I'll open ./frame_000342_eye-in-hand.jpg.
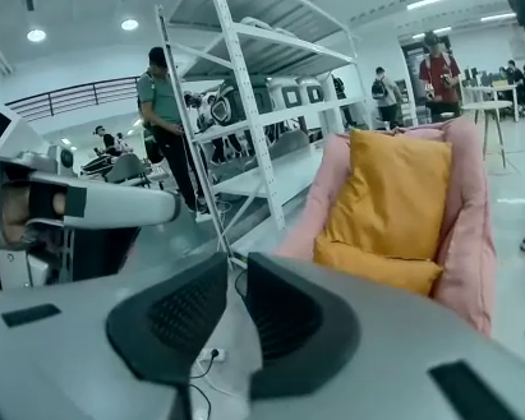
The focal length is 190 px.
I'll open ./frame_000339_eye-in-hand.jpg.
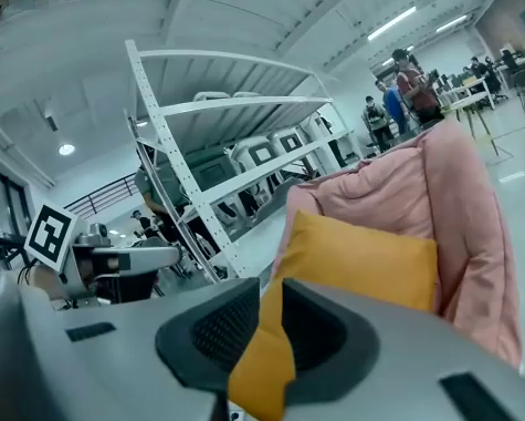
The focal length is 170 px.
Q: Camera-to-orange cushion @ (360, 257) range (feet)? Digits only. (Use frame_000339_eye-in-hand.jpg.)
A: 1.0
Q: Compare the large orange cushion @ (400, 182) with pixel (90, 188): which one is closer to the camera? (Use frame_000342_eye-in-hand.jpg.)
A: pixel (90, 188)
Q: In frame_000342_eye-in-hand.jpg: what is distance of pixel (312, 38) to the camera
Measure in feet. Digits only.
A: 5.7
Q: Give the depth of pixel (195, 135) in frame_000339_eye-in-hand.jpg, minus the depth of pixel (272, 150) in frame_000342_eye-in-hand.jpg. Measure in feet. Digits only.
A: -2.8
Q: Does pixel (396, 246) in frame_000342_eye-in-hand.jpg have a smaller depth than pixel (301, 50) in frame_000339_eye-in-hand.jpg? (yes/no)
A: yes
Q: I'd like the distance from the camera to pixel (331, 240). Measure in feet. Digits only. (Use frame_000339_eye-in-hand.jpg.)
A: 1.1
